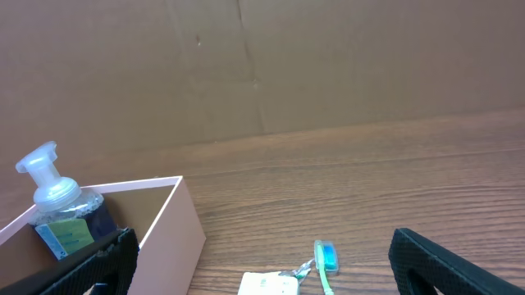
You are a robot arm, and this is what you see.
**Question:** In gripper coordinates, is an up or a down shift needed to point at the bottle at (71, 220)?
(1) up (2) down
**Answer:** 2

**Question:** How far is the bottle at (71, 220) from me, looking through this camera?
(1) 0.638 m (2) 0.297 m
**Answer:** 2

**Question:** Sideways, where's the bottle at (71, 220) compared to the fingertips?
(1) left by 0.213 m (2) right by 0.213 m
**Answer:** 1

